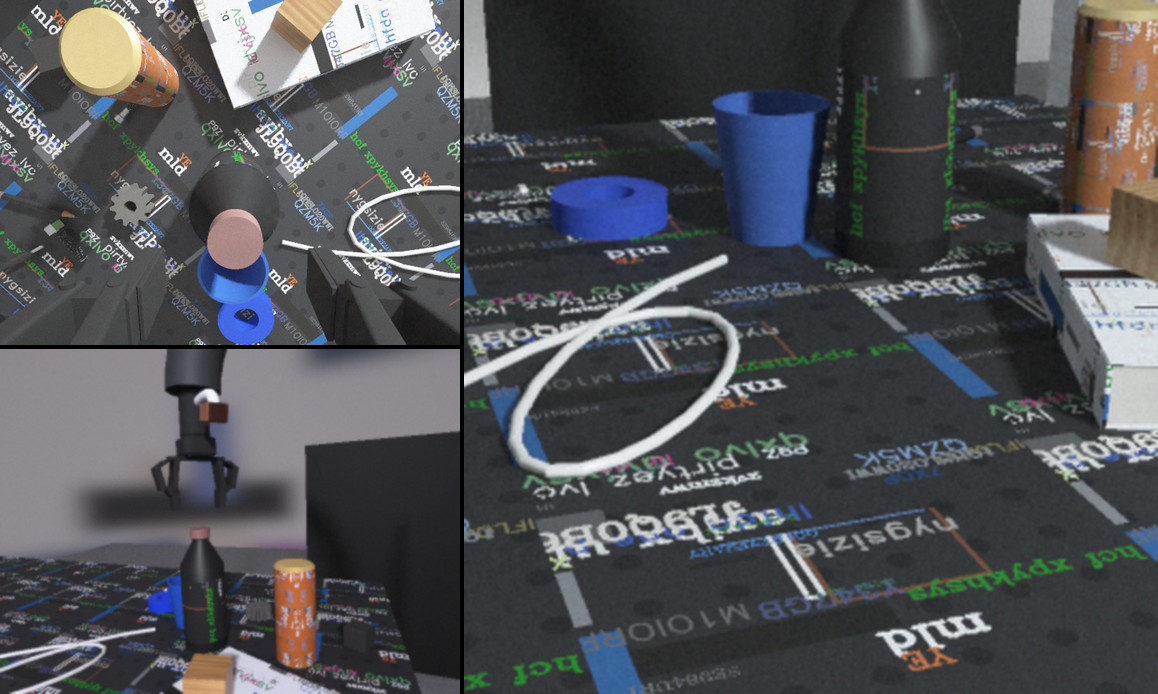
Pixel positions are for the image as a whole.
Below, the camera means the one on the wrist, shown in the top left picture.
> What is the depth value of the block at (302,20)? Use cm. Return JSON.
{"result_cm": 22.4}
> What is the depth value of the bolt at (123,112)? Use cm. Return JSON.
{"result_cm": 29.7}
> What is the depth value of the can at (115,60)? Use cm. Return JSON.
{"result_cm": 17.0}
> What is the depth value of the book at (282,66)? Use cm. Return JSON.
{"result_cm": 26.8}
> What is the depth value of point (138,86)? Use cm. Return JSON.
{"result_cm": 19.1}
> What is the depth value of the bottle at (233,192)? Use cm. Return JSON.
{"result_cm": 17.1}
